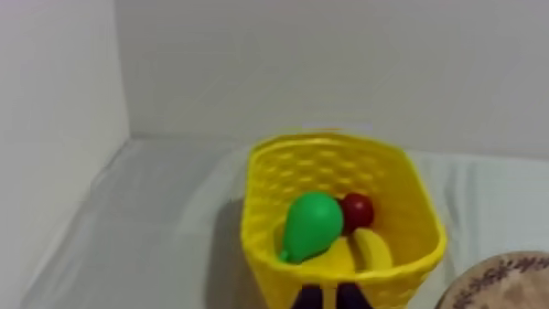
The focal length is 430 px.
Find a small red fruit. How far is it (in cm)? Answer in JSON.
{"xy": [356, 206], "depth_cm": 53.9}
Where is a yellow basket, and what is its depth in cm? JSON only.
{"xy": [338, 163], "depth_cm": 55.3}
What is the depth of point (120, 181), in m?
0.648
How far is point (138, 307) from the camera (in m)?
0.448
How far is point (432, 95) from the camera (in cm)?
69.5
